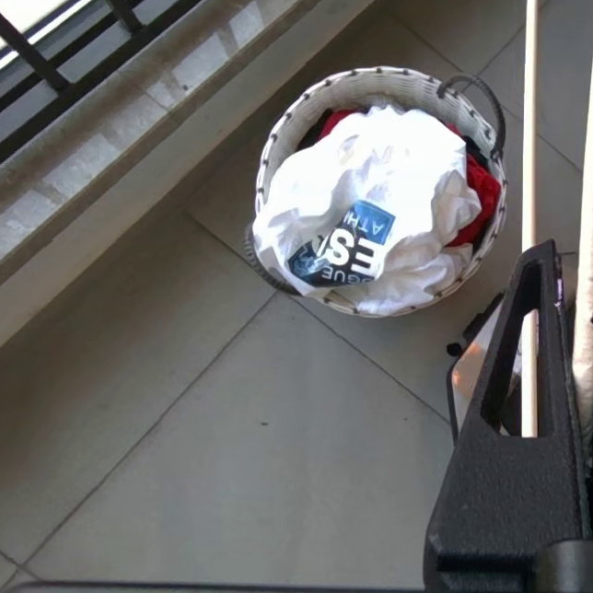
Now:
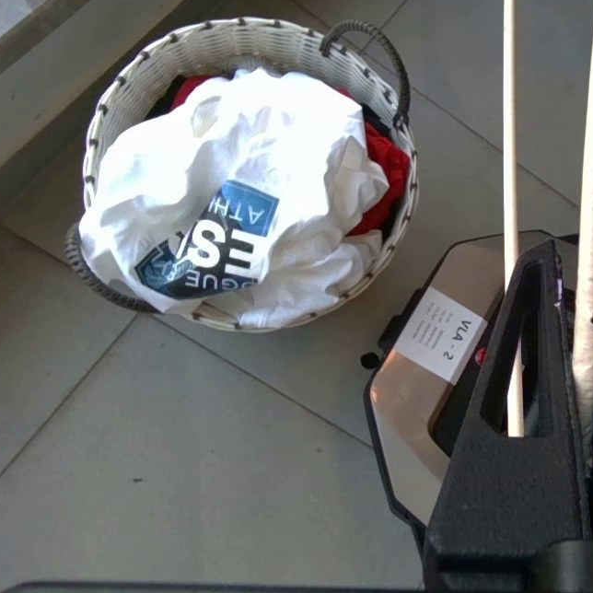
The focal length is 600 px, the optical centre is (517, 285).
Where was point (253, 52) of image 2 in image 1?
[385, 91]
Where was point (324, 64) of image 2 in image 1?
[439, 104]
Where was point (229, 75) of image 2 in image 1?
[365, 110]
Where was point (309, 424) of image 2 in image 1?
[401, 396]
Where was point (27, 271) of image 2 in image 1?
[201, 250]
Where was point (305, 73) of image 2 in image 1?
[423, 110]
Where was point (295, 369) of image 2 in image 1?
[393, 349]
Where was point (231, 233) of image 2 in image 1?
[358, 240]
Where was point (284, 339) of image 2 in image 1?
[389, 325]
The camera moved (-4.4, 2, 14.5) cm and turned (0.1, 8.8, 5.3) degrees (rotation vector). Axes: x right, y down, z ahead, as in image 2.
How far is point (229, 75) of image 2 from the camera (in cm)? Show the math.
Match in image 1: (365, 110)
Lens distortion: small
Corrected for the turn = (365, 110) rotated by (-0.1, -8.8, -5.3) degrees = (246, 121)
Disparity in y = 121 - 75 = 46 px
Pixels from centre = 121 - 285 = -164 px
Depth = (focal length · move down - pixels from centre · move ahead) / disparity = (600 · 2 - (-164) · 14.5) / 46 = (1200 - (-2378)) / 46 = 3578 / 46 = 77.8 cm
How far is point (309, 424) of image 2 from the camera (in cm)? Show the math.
Match in image 1: (401, 396)
Lens distortion: small
Corrected for the turn = (401, 396) rotated by (-0.1, -8.8, -5.3) degrees = (313, 417)
Disparity in y = 417 - 424 = -7 px, too small to triangulate
Depth ≈ 96.5 cm
